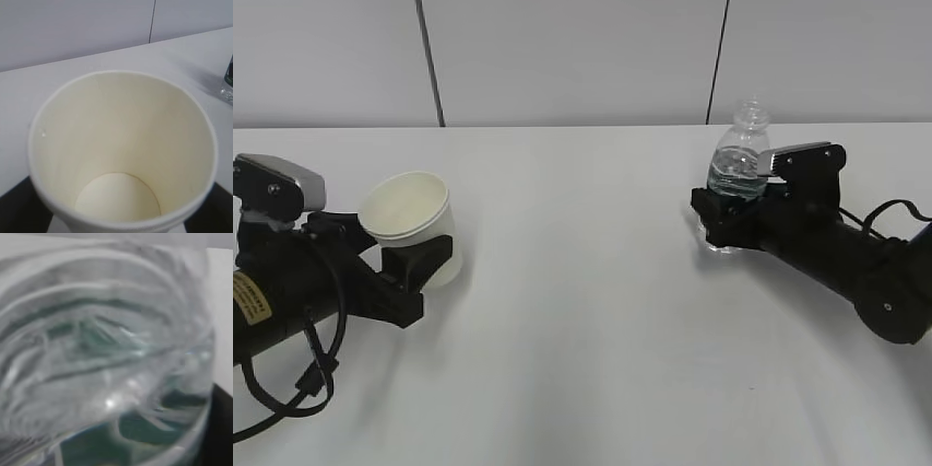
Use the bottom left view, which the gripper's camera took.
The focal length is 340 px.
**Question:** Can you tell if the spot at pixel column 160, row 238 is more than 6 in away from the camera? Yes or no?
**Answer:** yes

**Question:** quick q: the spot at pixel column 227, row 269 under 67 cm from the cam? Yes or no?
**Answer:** yes

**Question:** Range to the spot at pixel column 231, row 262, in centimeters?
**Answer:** 27.9 cm

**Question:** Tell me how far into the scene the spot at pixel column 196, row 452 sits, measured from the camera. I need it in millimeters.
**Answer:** 113 mm

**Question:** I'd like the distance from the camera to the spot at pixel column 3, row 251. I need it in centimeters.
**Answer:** 34.5 cm

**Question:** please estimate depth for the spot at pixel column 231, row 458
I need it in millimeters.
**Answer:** 86 mm

